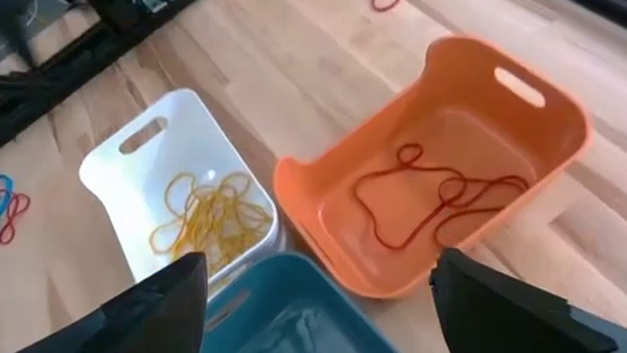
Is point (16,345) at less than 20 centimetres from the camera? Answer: nope
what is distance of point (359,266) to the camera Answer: about 37.7 centimetres
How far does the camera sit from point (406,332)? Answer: about 34.6 centimetres
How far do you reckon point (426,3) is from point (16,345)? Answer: about 57.5 centimetres
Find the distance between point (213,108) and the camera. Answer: about 51.3 centimetres
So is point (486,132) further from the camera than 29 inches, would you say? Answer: nope
